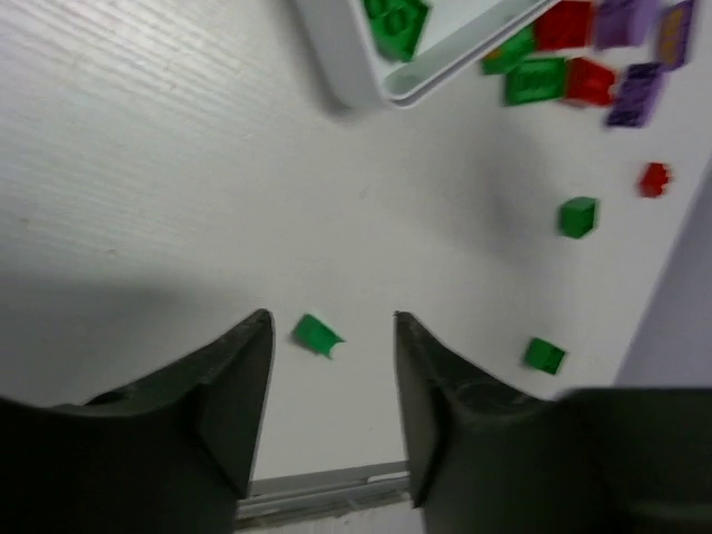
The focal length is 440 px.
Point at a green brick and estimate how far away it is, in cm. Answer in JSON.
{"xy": [545, 356], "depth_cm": 46.7}
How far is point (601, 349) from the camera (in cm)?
63.3
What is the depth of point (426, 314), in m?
0.350
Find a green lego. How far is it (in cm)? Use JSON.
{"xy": [576, 214], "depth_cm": 41.5}
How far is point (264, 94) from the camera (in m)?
0.215
